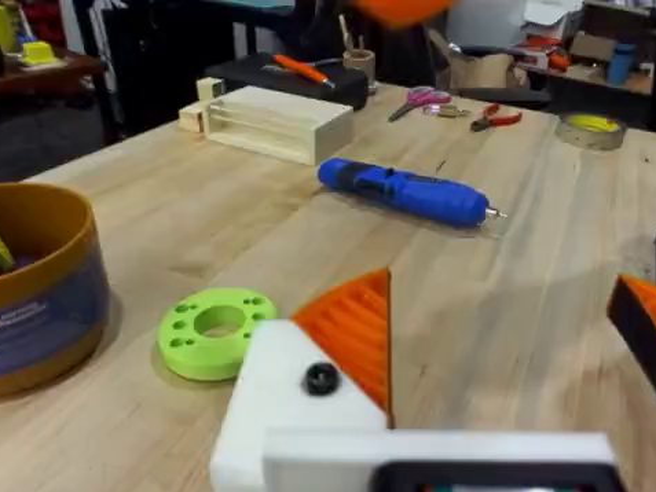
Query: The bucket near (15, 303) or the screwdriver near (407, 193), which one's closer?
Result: The bucket
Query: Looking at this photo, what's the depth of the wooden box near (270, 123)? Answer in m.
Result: Approx. 0.684m
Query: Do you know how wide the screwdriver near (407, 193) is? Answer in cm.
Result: Approx. 4.6cm
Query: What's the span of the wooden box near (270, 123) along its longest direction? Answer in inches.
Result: Approx. 8.4in
